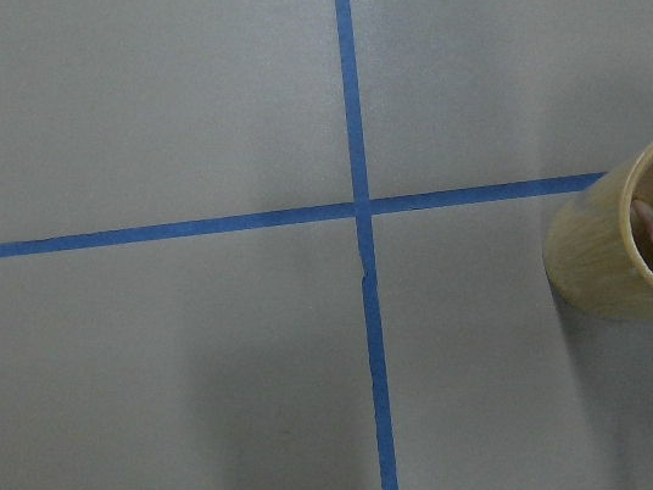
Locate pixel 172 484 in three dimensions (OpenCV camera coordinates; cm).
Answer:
(-10.0, 15.5, 36.4)

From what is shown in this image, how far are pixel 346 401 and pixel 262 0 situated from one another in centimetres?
27.7

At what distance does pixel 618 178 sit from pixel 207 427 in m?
0.279

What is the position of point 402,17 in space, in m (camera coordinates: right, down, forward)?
(0.051, -0.152, 0.377)

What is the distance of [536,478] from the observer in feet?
1.098

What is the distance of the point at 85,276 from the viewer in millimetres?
388

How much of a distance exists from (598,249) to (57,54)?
1.246ft

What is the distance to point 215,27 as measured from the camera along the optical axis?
0.395 meters

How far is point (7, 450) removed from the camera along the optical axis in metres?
0.382

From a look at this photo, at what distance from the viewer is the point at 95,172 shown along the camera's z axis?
39.5 centimetres

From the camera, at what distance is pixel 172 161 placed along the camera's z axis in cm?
38.8

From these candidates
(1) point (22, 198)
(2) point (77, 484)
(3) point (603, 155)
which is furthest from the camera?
(1) point (22, 198)

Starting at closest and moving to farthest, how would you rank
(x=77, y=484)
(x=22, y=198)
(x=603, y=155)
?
(x=603, y=155)
(x=77, y=484)
(x=22, y=198)

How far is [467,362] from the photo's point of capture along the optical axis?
1.140 ft

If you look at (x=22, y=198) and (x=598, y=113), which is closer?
(x=598, y=113)

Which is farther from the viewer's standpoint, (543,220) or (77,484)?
(77,484)

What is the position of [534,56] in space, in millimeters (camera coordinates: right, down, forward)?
(134, -121, 362)

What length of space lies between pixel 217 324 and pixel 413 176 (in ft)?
0.528

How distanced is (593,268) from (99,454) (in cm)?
32.3

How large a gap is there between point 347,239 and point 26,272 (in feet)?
0.741

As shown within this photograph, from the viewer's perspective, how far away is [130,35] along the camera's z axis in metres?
0.403

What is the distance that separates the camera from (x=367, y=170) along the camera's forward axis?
36.9cm
